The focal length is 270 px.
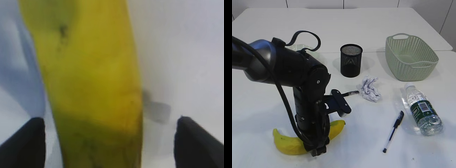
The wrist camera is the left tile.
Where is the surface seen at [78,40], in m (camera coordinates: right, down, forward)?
(-0.010, -0.013, 0.079)

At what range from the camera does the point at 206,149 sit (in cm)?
9.1

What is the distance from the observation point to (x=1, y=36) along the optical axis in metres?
0.114

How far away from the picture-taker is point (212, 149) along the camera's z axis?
0.298 ft

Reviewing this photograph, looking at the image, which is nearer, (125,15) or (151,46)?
(125,15)

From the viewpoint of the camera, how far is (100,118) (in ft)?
0.294

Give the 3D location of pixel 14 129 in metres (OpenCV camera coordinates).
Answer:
(-0.050, 0.023, 0.139)

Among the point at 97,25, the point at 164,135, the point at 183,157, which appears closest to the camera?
the point at 97,25

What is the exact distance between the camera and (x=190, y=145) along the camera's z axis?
10.1 centimetres

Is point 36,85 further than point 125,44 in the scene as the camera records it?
Yes

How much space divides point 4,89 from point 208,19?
96 mm

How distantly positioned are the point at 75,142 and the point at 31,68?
45 mm

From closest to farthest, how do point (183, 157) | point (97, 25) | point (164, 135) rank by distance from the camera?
point (97, 25) → point (183, 157) → point (164, 135)

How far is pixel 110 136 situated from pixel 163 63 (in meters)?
0.046

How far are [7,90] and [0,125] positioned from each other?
0.021 meters

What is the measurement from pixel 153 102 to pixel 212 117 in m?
0.030

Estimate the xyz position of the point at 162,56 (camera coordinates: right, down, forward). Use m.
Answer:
(0.022, -0.012, 0.119)

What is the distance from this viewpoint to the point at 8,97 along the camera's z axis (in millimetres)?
129

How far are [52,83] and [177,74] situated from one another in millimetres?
60

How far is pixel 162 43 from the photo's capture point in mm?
116

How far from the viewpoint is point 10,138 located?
0.098 meters

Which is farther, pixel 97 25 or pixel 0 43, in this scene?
pixel 0 43

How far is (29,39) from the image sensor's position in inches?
4.53
